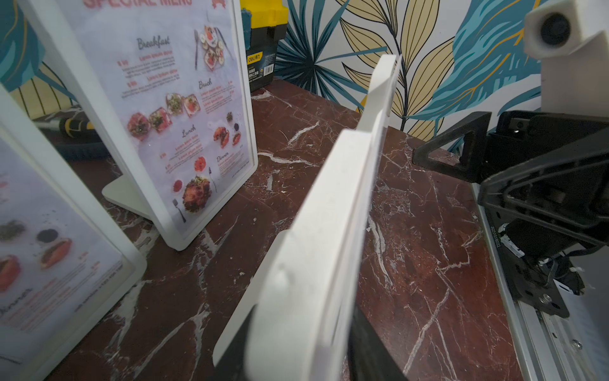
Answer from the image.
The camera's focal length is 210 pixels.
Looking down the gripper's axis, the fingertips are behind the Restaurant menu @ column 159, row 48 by 12.7 centimeters.
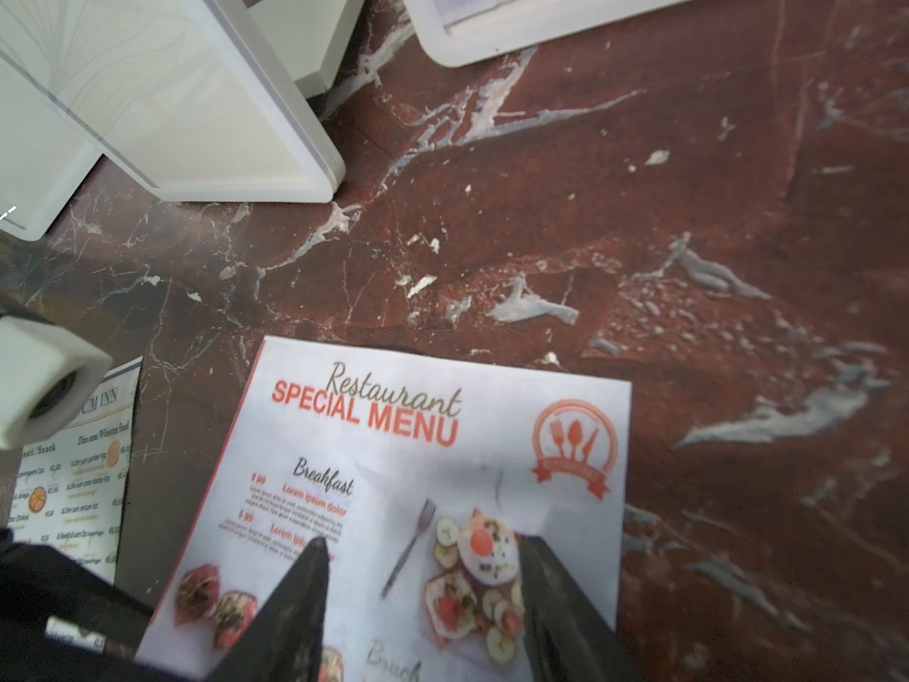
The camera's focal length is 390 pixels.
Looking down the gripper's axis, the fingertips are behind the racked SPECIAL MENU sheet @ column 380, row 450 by 3.7 centimeters.
